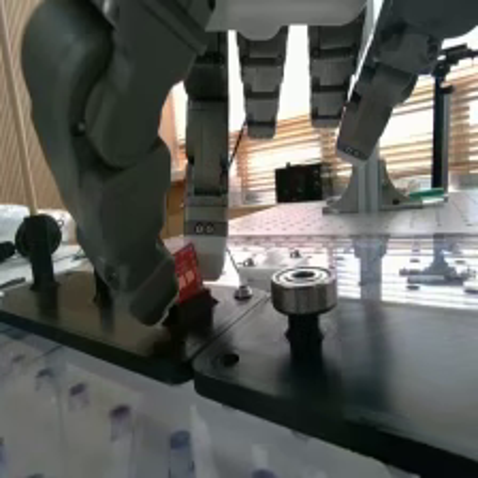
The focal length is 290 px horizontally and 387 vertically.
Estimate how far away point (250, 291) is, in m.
0.152
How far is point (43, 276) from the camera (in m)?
0.212
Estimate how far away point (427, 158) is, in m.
2.070
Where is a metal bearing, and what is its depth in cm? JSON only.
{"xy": [297, 291], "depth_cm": 9.7}
